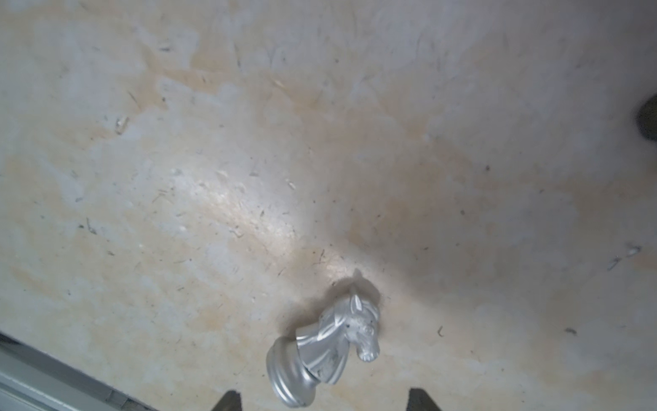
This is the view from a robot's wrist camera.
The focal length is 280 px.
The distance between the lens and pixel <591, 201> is 9.9 cm.
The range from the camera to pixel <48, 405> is 17.4 cm.
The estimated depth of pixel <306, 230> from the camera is 11.5 cm.
